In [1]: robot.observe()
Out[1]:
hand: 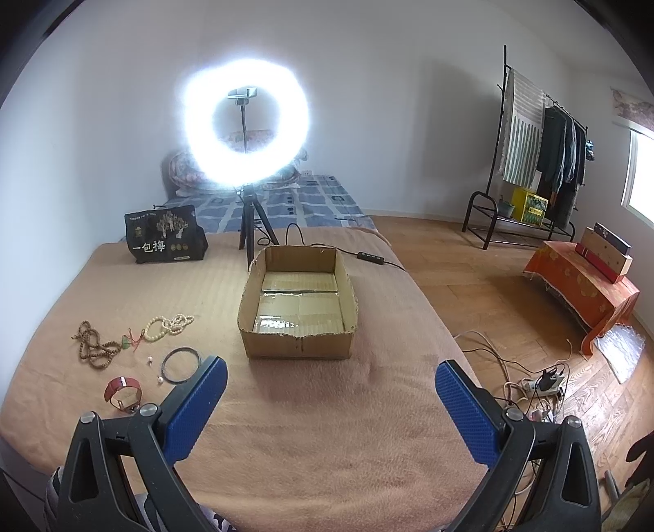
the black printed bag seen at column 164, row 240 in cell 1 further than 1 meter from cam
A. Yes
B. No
B. No
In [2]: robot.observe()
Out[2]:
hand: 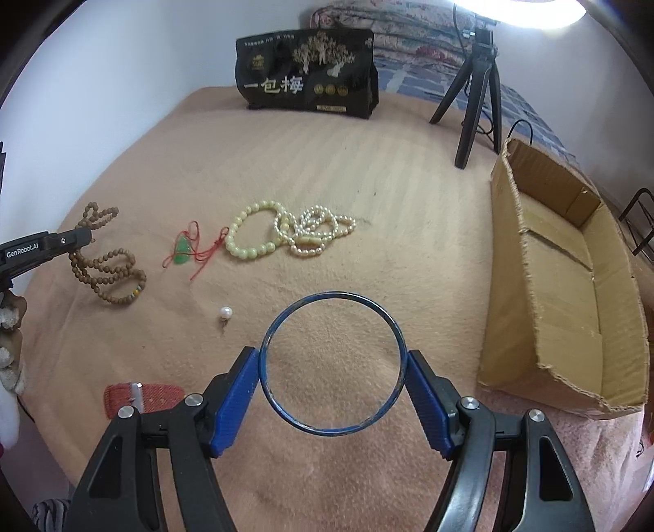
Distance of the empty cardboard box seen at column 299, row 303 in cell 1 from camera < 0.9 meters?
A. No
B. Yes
B. Yes
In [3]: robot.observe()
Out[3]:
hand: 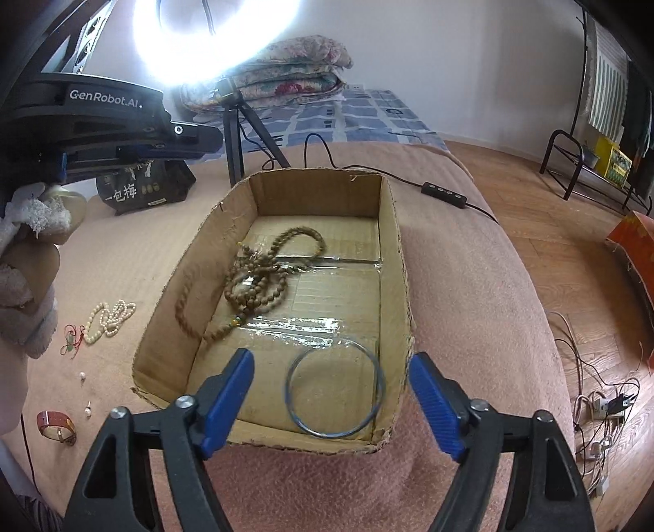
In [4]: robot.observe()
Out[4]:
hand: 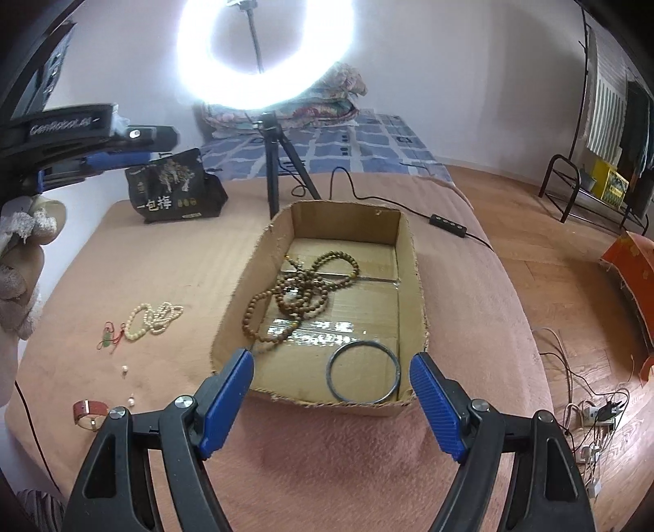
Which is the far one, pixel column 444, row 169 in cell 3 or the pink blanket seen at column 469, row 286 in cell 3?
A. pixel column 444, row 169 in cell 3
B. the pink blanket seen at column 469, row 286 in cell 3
A. pixel column 444, row 169 in cell 3
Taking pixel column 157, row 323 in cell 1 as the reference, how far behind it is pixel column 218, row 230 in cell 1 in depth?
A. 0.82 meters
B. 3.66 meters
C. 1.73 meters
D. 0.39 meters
D. 0.39 meters
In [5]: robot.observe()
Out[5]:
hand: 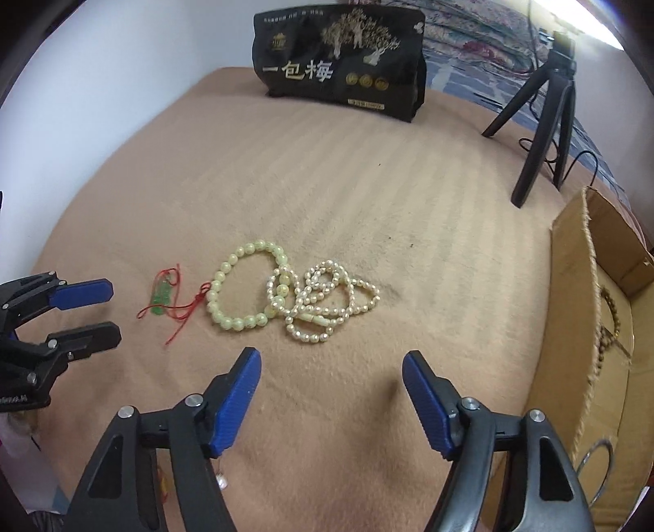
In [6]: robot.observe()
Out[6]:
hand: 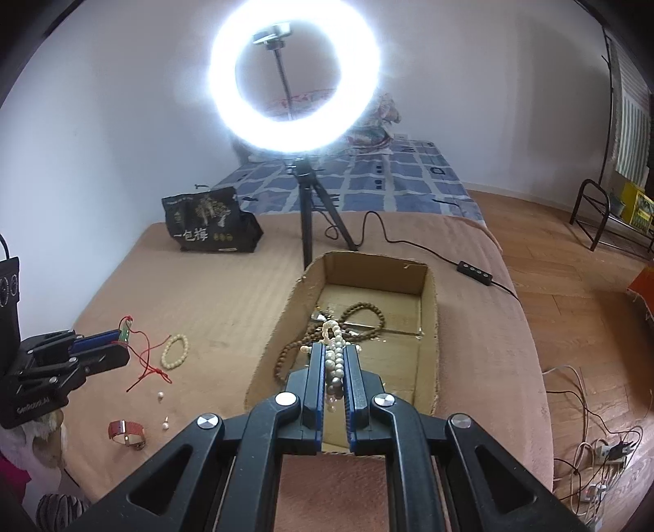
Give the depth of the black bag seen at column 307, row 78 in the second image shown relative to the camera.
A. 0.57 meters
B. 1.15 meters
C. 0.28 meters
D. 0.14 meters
C. 0.28 meters
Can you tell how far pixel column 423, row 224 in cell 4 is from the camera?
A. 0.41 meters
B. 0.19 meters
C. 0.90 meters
A. 0.41 meters
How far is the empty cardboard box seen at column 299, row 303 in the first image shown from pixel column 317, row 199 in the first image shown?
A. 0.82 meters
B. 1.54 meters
A. 0.82 meters
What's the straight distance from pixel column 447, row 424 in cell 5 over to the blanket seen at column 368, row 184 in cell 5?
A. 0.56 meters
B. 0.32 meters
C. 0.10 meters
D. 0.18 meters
D. 0.18 meters
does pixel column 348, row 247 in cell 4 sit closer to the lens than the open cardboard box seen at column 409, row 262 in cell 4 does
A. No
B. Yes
A. No
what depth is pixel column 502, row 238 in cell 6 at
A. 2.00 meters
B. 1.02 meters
B. 1.02 meters
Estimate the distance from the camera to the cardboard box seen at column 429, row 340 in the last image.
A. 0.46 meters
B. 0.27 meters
B. 0.27 meters
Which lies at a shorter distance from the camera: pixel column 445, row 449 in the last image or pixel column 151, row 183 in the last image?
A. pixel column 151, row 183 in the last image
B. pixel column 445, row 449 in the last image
B. pixel column 445, row 449 in the last image
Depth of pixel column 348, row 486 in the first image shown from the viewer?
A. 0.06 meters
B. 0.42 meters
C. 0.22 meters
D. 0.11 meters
C. 0.22 meters
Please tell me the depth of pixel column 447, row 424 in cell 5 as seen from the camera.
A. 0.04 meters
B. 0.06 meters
B. 0.06 meters
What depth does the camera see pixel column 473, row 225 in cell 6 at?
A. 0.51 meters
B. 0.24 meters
A. 0.51 meters
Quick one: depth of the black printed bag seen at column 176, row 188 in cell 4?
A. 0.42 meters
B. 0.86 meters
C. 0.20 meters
A. 0.42 meters
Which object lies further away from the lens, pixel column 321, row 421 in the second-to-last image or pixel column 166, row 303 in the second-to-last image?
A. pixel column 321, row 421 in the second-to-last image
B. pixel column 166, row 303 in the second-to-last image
B. pixel column 166, row 303 in the second-to-last image
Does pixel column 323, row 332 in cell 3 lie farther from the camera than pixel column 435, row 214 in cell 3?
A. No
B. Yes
A. No
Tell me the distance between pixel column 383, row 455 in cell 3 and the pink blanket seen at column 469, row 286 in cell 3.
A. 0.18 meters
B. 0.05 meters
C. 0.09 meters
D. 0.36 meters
A. 0.18 meters
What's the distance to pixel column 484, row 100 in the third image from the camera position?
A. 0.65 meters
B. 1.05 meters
B. 1.05 meters
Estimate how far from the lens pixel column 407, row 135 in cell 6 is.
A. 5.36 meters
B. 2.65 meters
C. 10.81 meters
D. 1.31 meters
D. 1.31 meters
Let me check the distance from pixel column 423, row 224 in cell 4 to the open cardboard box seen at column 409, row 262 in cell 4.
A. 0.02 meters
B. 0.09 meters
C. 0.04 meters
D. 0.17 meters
D. 0.17 meters
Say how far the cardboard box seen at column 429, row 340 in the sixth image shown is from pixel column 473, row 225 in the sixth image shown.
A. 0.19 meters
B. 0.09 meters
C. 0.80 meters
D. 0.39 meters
D. 0.39 meters
